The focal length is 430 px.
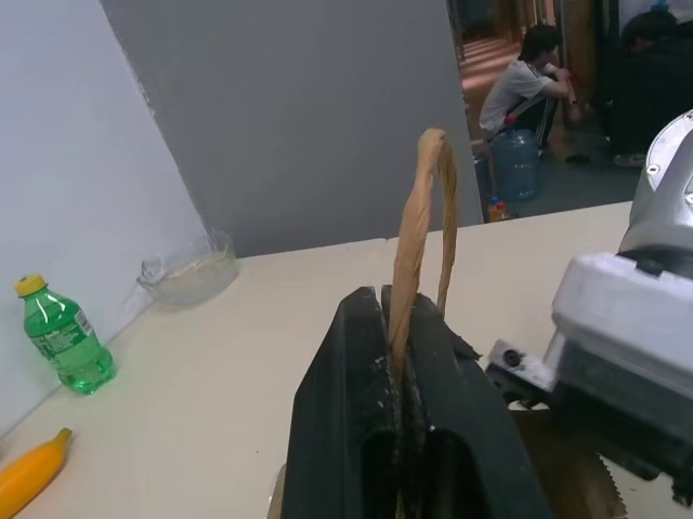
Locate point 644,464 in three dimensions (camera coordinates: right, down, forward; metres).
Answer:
(0.081, 0.055, 0.114)

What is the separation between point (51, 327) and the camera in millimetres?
503

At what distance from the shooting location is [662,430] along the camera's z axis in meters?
0.109

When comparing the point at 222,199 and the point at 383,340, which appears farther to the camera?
the point at 222,199

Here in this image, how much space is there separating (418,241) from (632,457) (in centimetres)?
9.9

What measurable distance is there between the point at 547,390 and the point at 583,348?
0.021 m

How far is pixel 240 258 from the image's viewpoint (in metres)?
0.799

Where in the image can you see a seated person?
[530, 85]

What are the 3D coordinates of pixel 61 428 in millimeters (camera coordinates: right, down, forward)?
(-333, 195, 494)

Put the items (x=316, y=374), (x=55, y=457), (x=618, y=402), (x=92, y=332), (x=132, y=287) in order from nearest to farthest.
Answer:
(x=316, y=374), (x=618, y=402), (x=55, y=457), (x=92, y=332), (x=132, y=287)

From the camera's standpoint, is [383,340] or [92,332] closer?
[383,340]

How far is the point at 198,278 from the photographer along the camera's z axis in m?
0.673

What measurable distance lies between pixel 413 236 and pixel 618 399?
8.6cm

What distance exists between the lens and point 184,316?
2.157 ft

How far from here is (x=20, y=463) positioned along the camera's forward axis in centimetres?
40.5

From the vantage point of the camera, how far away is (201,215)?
84.9 centimetres

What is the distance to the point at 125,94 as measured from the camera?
726 millimetres

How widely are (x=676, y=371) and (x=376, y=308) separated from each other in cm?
7.8
